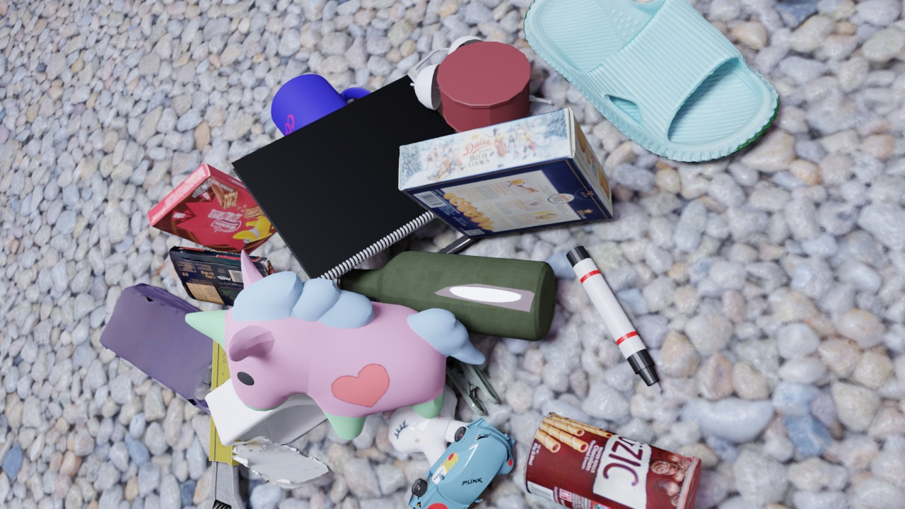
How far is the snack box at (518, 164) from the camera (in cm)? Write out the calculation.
Edges: (399, 189), (589, 144)
True size: about 16.7 cm
Apparent size = sqrt((589 - 399)^2 + (189 - 144)^2) = 195 px
Focal length: about 650 px
Distance = focal length * true size / apparent size = 650 * 16.7 / 195 = 55.7 cm
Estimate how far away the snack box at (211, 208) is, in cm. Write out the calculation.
Edges: (184, 179), (250, 252)
True size: about 10.9 cm
Apparent size = sqrt((250 - 184)^2 + (252 - 179)^2) = 98 px
Distance = focal length * true size / apparent size = 650 * 10.9 / 98 = 72.3 cm
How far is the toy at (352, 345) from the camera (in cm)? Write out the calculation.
Edges: (184, 317), (443, 390)
True size: about 22.4 cm
Apparent size = sqrt((443 - 184)^2 + (390 - 317)^2) = 269 px
Distance = focal length * true size / apparent size = 650 * 22.4 / 269 = 54.1 cm
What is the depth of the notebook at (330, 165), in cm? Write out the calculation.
Edges: (278, 233), (452, 127)
True size: about 20.0 cm
Apparent size = sqrt((452 - 278)^2 + (233 - 127)^2) = 204 px
Distance = focal length * true size / apparent size = 650 * 20.0 / 204 = 63.7 cm
